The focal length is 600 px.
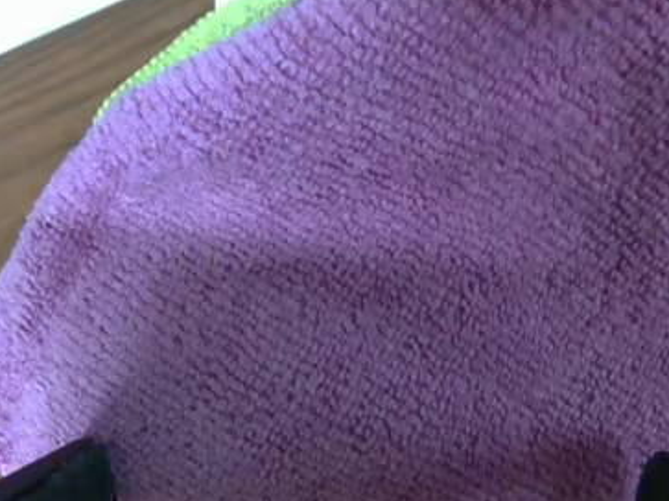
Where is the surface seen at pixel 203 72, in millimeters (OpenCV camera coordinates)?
(-18, -24, 85)

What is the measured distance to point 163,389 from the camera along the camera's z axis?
9.6cm

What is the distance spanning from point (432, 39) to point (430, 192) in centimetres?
2.1

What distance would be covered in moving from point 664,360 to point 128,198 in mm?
87

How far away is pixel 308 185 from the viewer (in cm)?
8.8

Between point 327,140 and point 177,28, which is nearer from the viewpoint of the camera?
point 327,140

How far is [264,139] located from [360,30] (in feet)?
0.065

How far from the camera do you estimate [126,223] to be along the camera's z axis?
0.092m

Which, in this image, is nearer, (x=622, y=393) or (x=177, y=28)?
(x=622, y=393)

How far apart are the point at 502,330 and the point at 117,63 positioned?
0.145 m

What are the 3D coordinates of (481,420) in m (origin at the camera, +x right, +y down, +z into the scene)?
(0.024, 0.028, 0.095)

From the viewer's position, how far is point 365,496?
98 mm

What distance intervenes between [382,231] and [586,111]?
3.4 centimetres

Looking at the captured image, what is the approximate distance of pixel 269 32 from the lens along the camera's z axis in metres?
0.083

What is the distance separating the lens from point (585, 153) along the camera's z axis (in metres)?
0.085

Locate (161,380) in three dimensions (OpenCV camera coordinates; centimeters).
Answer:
(-2.7, 2.1, 9.6)

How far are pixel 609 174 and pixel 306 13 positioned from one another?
4.9 cm

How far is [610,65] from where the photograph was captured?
8.2 cm

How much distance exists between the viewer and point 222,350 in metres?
0.094

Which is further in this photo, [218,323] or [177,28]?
[177,28]

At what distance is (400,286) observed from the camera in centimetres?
9.2
